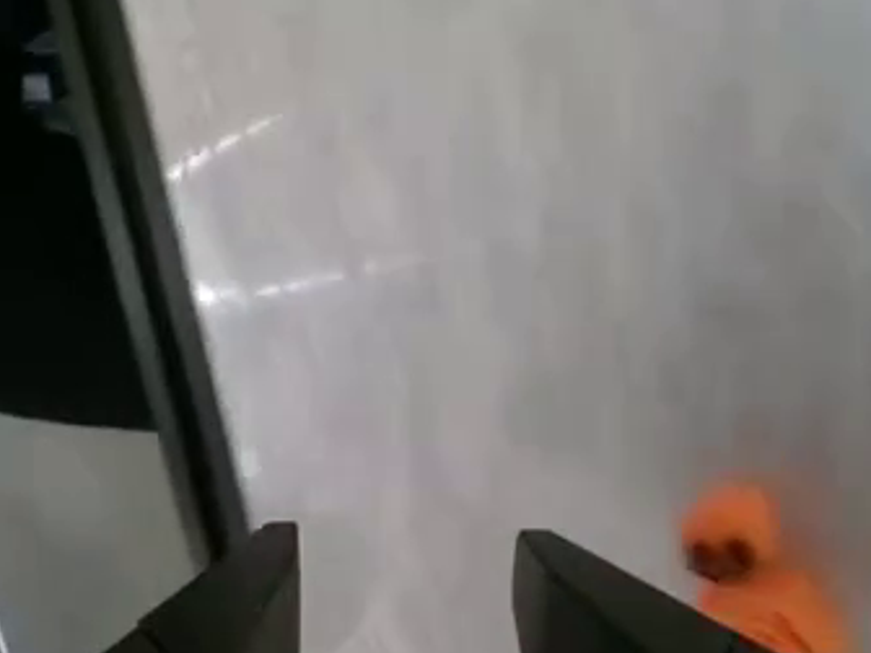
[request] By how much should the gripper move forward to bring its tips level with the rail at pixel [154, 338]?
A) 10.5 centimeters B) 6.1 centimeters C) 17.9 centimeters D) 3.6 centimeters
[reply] B)
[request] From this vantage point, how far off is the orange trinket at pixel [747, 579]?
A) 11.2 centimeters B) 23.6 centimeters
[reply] A)
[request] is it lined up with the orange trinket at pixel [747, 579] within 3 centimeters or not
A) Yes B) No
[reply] B)
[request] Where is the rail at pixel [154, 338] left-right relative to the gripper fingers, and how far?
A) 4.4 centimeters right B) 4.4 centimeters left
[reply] B)
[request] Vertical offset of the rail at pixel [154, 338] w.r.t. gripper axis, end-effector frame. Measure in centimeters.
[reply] 1.3 centimeters up.
